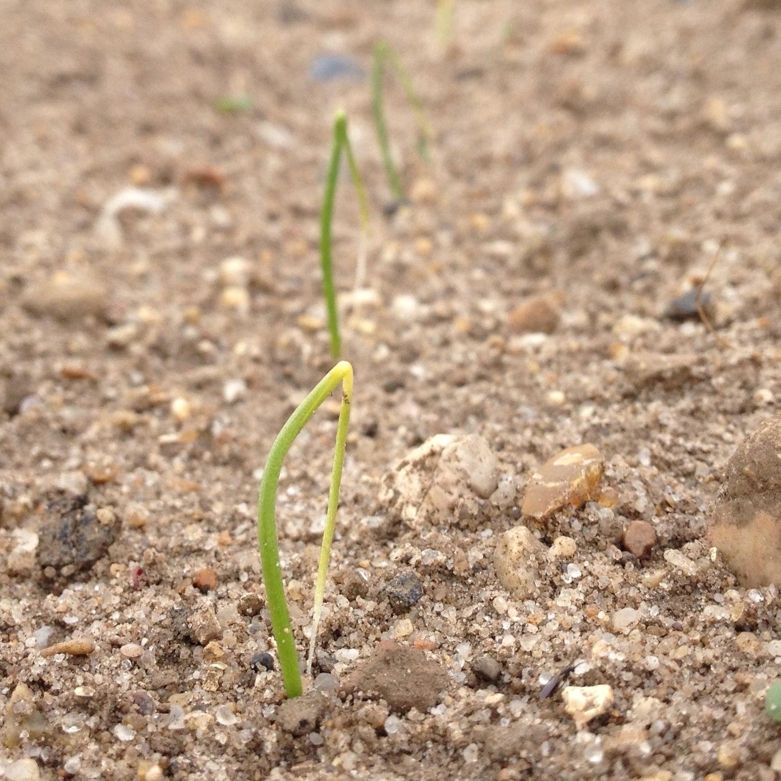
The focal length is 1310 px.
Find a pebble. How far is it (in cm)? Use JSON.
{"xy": [440, 480], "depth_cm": 17.6}
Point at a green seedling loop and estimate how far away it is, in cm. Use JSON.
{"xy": [269, 520], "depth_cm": 15.0}
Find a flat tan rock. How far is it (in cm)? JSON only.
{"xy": [564, 481], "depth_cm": 17.4}
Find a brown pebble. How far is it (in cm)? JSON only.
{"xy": [398, 677], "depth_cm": 15.9}
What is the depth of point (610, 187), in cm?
24.2
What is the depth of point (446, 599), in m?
0.168
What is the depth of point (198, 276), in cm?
23.5
